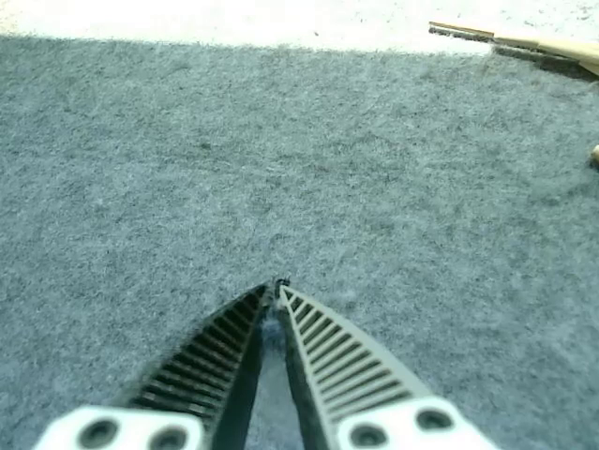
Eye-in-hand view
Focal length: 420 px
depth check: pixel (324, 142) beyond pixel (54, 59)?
No

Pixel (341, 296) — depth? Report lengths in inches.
6.9 in

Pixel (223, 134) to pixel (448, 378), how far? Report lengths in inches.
6.2 in

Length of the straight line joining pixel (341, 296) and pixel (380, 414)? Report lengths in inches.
3.9 in

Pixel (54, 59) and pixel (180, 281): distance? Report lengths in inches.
7.8 in

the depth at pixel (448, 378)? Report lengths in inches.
6.1 in

